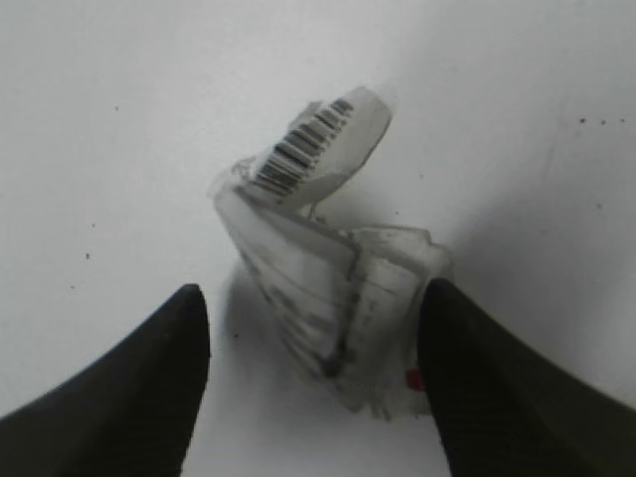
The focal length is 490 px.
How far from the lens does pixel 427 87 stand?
10.3cm

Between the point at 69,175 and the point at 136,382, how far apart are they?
63 millimetres

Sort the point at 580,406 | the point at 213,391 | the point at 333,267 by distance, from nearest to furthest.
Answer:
the point at 580,406 → the point at 333,267 → the point at 213,391

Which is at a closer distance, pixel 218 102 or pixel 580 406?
pixel 580 406

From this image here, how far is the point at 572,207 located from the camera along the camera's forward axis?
0.338 ft

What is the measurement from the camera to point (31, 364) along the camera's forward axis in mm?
129

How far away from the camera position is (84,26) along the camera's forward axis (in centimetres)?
11.0

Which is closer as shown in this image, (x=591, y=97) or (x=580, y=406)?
(x=580, y=406)

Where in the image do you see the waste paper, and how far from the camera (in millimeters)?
(332,288), 97 millimeters

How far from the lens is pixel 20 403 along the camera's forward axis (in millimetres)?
135

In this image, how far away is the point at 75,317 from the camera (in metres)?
0.125

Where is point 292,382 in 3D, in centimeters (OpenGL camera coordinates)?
(-0.7, -4.0, -12.0)

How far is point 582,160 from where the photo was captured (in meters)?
0.101

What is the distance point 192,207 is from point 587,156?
8.7 centimetres

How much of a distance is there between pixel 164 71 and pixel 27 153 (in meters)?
0.040

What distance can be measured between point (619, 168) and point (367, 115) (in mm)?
53

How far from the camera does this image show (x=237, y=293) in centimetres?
11.8

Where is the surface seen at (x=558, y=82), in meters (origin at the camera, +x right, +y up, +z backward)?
(0.048, 0.028, -0.099)
